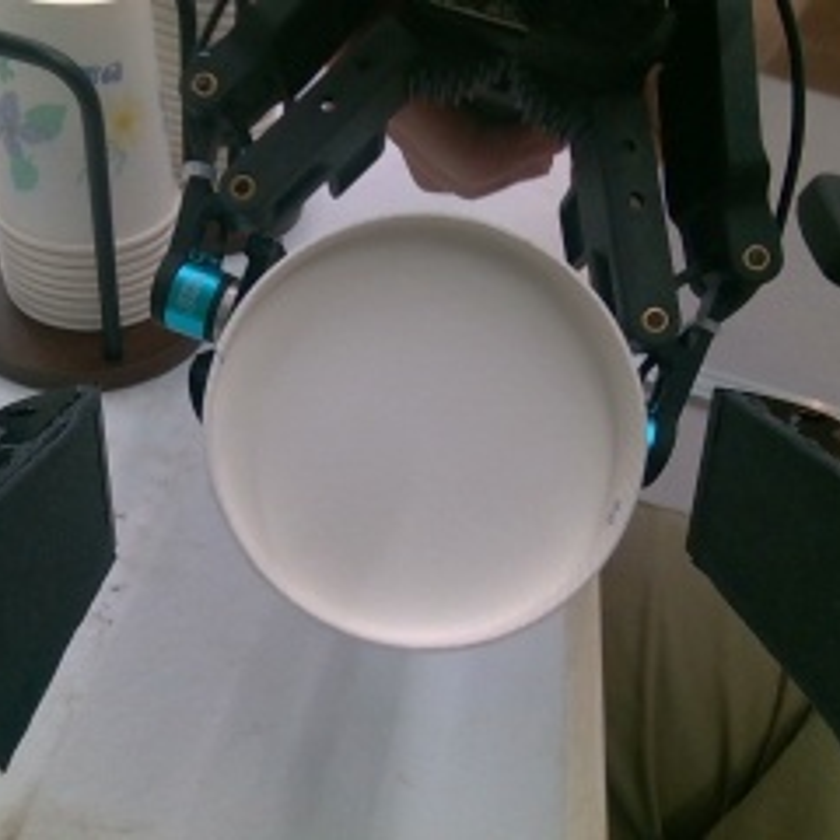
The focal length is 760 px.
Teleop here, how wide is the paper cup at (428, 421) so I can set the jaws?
The paper cup at (428, 421) is approximately 5.9 cm in width.

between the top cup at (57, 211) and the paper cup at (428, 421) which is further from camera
Depth comparison of the top cup at (57, 211) and the paper cup at (428, 421): the farther is the top cup.

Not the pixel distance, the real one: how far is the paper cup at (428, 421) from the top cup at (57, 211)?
A straight line from the paper cup at (428, 421) to the top cup at (57, 211) would be 20.6 cm long.

